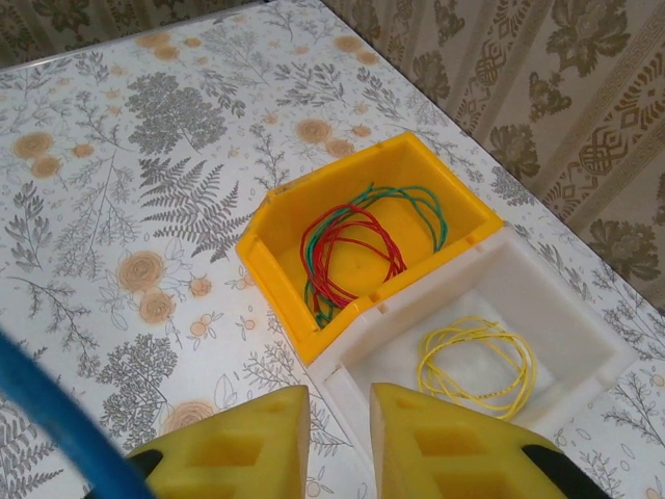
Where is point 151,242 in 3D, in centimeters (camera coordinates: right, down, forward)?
(-17.3, -0.6, 37.8)

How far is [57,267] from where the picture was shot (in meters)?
0.360

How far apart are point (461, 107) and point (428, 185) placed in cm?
17.0

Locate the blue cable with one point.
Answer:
(47,411)

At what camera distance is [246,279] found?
36.3 centimetres

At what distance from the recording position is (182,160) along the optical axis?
43.4cm

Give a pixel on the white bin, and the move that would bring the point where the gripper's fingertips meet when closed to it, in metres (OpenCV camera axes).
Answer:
[561, 301], offset (0.158, 0.002, 0.190)

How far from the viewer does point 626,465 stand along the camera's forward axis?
29.6 cm

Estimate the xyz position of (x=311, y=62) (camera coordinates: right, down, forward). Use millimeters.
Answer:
(-32, -246, 535)

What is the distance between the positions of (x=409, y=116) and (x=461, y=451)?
0.463 metres

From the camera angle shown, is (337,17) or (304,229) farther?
(337,17)

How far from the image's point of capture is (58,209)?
15.49 inches

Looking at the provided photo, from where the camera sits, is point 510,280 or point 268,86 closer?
point 510,280

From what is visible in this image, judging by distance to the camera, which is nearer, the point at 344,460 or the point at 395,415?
the point at 395,415

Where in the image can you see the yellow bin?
(272, 272)

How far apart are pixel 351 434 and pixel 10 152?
453 mm

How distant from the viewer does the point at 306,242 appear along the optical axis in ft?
1.202

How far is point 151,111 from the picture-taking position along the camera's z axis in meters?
0.472

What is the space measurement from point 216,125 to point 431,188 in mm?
262

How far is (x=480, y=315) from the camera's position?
0.348 meters

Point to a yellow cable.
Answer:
[477,364]
